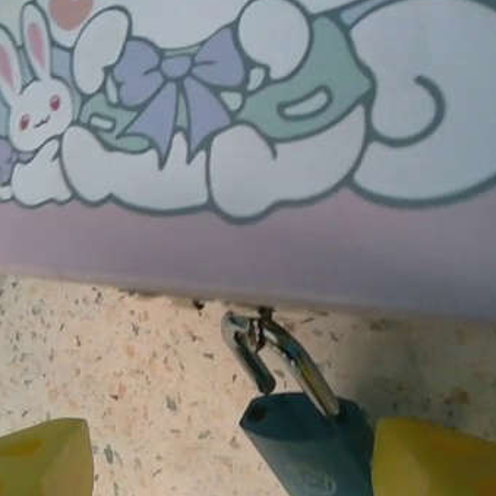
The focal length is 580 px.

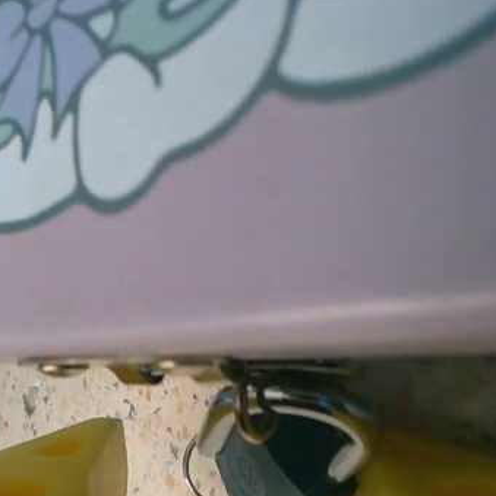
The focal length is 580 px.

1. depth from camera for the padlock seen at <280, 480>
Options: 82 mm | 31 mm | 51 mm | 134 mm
82 mm
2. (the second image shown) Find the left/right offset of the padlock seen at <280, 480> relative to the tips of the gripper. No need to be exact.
right 7 mm
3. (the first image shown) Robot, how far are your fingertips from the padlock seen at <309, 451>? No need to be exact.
18 mm
